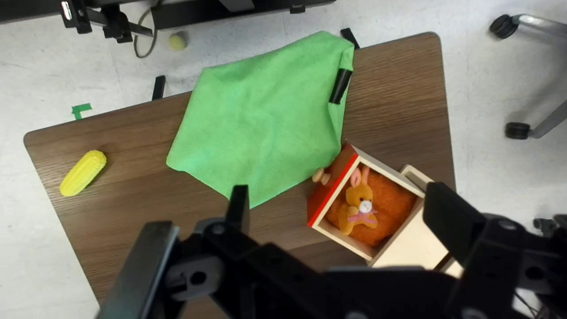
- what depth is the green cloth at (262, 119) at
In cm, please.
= 47.4
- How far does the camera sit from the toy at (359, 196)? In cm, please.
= 43.8
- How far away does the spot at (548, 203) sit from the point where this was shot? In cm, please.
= 116.0
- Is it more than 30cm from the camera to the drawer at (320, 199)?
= Yes
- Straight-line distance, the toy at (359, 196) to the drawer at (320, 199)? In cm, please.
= 5.3
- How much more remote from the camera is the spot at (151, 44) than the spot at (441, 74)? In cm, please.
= 65.6
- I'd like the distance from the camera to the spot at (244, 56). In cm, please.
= 111.1
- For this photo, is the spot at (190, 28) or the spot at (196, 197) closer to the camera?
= spot at (196, 197)
